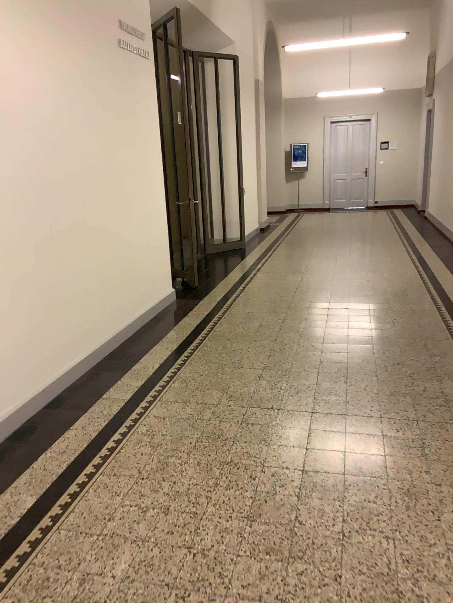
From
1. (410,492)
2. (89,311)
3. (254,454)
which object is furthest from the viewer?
(89,311)

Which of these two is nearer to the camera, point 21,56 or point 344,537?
point 344,537

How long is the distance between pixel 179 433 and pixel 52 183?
186 cm

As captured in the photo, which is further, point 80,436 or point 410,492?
point 80,436

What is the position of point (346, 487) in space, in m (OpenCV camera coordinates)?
(0.57, 0.90, 2.36)

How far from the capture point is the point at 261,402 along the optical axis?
3.23m

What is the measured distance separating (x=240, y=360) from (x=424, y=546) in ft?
6.97

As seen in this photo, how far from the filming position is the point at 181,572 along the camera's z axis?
1.92 m

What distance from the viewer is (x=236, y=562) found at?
1957mm

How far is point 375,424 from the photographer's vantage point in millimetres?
2902

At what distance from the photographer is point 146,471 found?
8.40 feet

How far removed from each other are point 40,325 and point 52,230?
2.10ft

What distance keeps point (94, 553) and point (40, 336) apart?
1.63m

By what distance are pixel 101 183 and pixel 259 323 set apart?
1.92 meters

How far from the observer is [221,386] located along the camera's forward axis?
3506mm

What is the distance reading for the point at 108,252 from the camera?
4219 millimetres

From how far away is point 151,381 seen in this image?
3641 millimetres

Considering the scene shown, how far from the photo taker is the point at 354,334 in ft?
14.3

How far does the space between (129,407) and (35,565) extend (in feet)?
4.29

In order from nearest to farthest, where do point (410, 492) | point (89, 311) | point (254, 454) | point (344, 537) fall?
point (344, 537) < point (410, 492) < point (254, 454) < point (89, 311)

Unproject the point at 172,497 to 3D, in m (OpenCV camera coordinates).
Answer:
(-0.25, 0.95, 2.35)

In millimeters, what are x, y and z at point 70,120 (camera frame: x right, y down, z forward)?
(-1110, -1256, 3613)

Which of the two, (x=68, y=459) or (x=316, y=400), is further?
(x=316, y=400)
